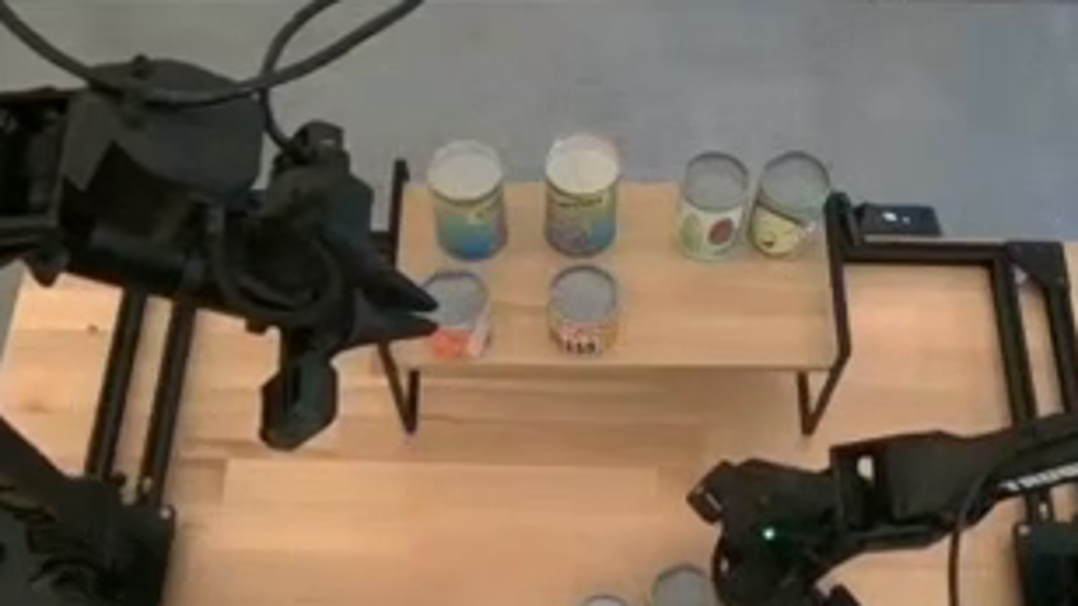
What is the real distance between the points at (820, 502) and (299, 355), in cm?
41.9
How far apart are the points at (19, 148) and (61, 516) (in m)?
0.435
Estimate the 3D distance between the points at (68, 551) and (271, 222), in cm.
47.6
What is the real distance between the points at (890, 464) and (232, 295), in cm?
47.3
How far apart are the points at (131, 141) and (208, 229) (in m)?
0.087
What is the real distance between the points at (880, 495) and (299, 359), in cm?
43.9
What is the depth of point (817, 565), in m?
0.887
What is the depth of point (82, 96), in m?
0.511
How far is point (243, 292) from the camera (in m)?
0.566
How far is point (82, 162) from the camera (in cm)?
49.0
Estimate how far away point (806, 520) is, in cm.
82.2
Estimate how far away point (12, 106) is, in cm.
51.6
